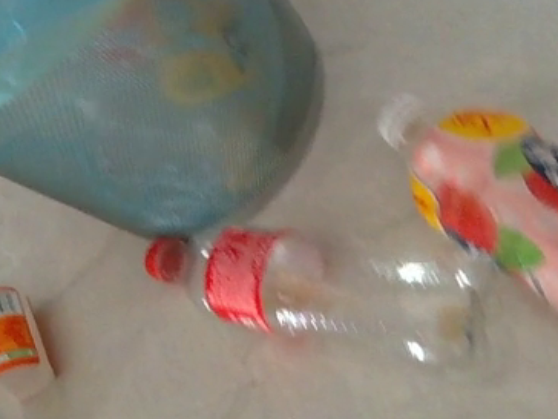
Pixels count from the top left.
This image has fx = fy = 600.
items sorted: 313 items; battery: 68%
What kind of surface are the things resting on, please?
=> A pale, greyish floor-like surface
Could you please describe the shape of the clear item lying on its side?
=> It is a long, rounded cylinder that narrows to a neck at one end.
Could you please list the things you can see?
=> I can see a blue mesh bin, a clear bottle with a red cap, a bottle with a colourful fruit-patterned wrap, and part of a small container with an orange label.
Where along the depth axis is the point at (361, 404), counting from the camera?
=> Approx. 0.341 metres.
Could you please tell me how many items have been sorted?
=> 313 items
